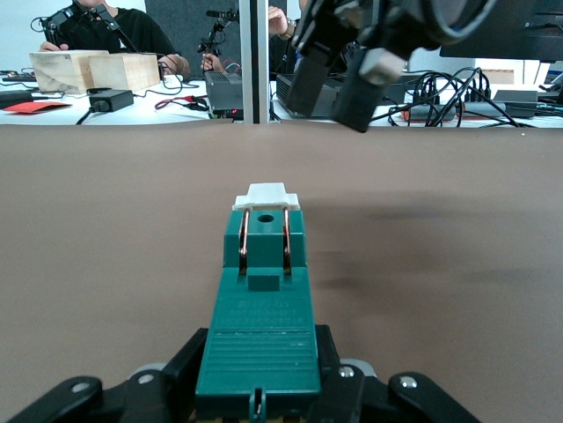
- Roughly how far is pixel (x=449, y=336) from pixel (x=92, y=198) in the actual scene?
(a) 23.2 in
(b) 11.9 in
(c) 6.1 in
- (b)
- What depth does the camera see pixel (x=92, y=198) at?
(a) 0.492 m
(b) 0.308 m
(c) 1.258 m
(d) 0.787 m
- (b)
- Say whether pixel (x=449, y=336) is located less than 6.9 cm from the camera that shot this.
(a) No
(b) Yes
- (a)
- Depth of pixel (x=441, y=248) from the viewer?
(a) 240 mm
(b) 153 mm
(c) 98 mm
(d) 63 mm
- (a)
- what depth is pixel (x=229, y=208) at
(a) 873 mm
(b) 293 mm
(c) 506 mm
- (b)
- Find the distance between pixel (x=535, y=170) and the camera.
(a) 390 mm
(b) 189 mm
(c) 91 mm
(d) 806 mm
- (a)
